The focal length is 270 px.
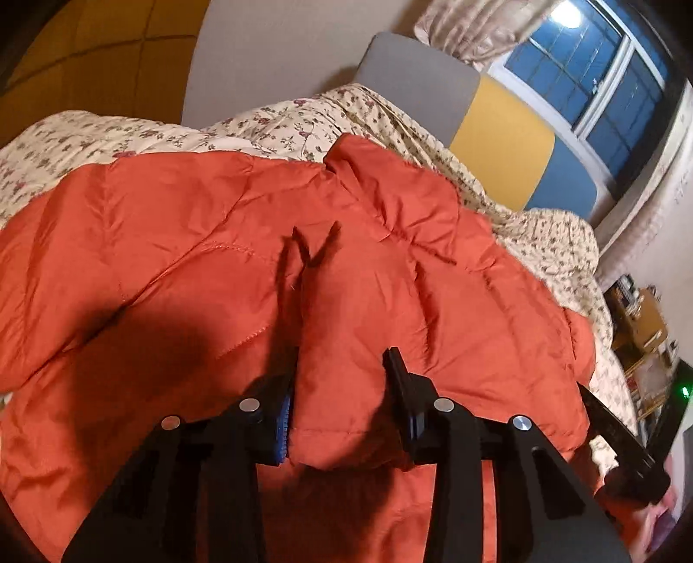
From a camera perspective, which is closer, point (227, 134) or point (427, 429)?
point (427, 429)

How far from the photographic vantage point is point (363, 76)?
2.149 ft

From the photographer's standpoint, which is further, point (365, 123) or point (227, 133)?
point (365, 123)

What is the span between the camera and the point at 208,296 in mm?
116

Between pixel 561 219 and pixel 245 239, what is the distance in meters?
1.163

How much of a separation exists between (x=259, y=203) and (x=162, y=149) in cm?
18.8

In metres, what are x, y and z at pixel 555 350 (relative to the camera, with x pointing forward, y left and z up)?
(0.192, -0.199, -0.057)

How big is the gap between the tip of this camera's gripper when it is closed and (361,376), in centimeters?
3.3

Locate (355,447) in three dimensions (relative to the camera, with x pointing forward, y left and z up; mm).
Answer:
(82, -3, -54)

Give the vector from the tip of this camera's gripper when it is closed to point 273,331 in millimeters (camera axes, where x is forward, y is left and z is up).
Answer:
(-9, 34, 16)

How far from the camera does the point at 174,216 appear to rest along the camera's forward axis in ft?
0.448

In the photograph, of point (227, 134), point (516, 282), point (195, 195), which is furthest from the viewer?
point (227, 134)

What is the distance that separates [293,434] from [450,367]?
0.101 m

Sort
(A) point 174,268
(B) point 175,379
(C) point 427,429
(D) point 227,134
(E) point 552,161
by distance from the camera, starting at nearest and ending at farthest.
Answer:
(C) point 427,429, (B) point 175,379, (A) point 174,268, (D) point 227,134, (E) point 552,161

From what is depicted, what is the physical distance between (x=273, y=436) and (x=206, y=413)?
1.61 inches

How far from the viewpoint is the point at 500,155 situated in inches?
28.61

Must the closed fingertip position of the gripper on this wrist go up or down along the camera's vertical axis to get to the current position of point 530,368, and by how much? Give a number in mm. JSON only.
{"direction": "down", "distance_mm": 26}

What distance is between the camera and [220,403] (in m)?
0.089

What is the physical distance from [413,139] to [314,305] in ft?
2.610

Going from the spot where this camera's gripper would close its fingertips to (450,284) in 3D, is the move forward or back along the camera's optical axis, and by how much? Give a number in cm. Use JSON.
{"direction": "forward", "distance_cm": 6.7}

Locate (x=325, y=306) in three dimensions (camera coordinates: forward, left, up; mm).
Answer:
(116, 9, -7)

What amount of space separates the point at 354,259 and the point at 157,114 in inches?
59.23

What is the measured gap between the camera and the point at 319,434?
0.081 m

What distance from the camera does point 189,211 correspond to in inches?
5.67

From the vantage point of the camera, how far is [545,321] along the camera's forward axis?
0.735ft

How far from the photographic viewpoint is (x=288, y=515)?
0.230 feet

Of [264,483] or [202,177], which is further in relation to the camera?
[202,177]
